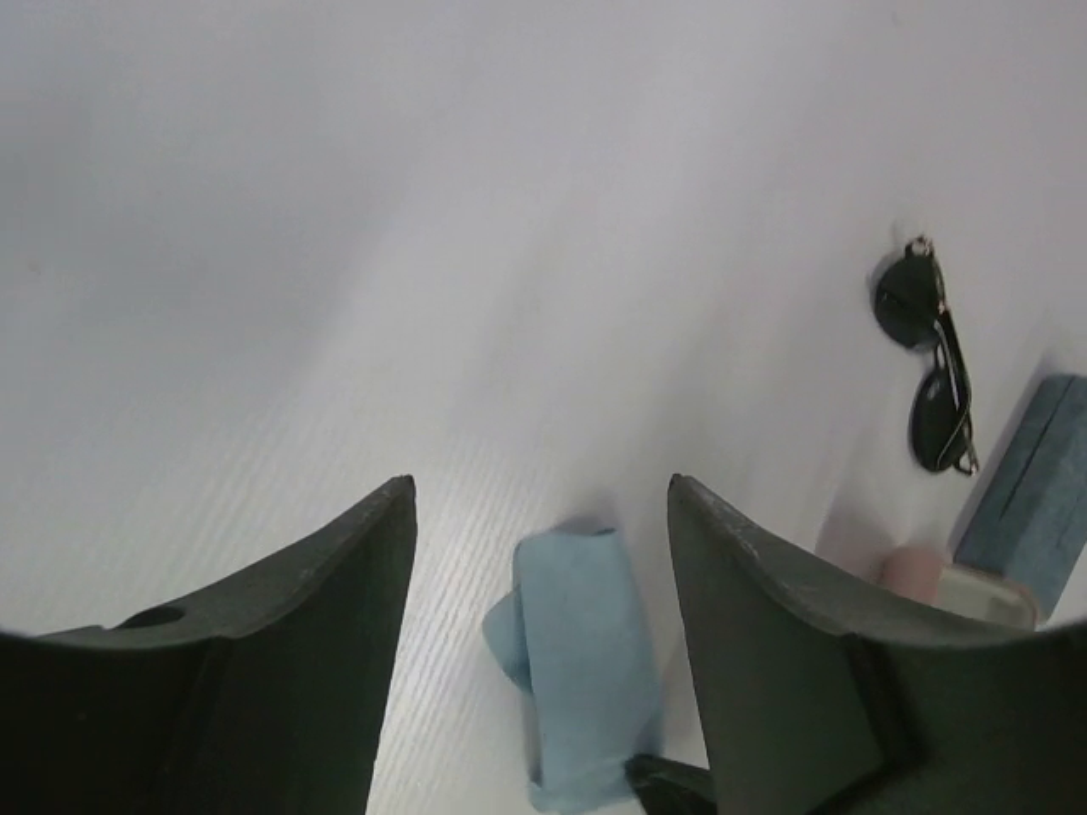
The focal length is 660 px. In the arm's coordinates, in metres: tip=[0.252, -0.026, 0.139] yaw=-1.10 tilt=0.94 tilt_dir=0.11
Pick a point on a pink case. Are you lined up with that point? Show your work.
Pink case: pixel (926, 573)
Spot straight below the gripper: (400, 446)
Gap right in the image ~ 0.259 m
Gap up in the image ~ -0.073 m
Image right, in the arm's axes = (cos(yaw), sin(yaw)) = (cos(-1.10), sin(-1.10)) = (0.454, -0.891)
Image up, in the arm's axes = (-sin(yaw), cos(yaw)) = (0.891, 0.454)
Move = gap right * image right + gap up * image up = 0.259 * (0.454, -0.891) + (-0.073) * (0.891, 0.454) = (0.053, -0.264) m
Target = tip + move = (0.252, -0.026) + (0.053, -0.264) = (0.305, -0.290) m
Length of the move = sqrt(0.053**2 + (-0.264)**2) = 0.269 m
Lined up (within 0.02 m)? 0.269 >= 0.02, so no
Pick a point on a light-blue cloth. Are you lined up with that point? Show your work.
Light-blue cloth: pixel (578, 661)
Spot straight below the gripper: (400, 446)
Gap right in the image ~ 0.083 m
Gap up in the image ~ -0.104 m
Image right, in the arm's axes = (cos(yaw), sin(yaw)) = (cos(-1.10), sin(-1.10)) = (0.454, -0.891)
Image up, in the arm's axes = (-sin(yaw), cos(yaw)) = (0.891, 0.454)
Move = gap right * image right + gap up * image up = 0.083 * (0.454, -0.891) + (-0.104) * (0.891, 0.454) = (-0.055, -0.121) m
Target = tip + move = (0.252, -0.026) + (-0.055, -0.121) = (0.197, -0.147) m
Length of the move = sqrt((-0.055)**2 + (-0.121)**2) = 0.133 m
Lined up (within 0.02 m)? 0.133 >= 0.02, so no
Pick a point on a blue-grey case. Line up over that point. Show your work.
Blue-grey case: pixel (1028, 493)
Spot straight below the gripper: (400, 446)
Gap right in the image ~ 0.393 m
Gap up in the image ~ -0.045 m
Image right, in the arm's axes = (cos(yaw), sin(yaw)) = (cos(-1.10), sin(-1.10)) = (0.454, -0.891)
Image up, in the arm's axes = (-sin(yaw), cos(yaw)) = (0.891, 0.454)
Move = gap right * image right + gap up * image up = 0.393 * (0.454, -0.891) + (-0.045) * (0.891, 0.454) = (0.138, -0.371) m
Target = tip + move = (0.252, -0.026) + (0.138, -0.371) = (0.390, -0.397) m
Length of the move = sqrt(0.138**2 + (-0.371)**2) = 0.396 m
Lined up to begin with (within 0.02 m)? 0.396 >= 0.02, so no
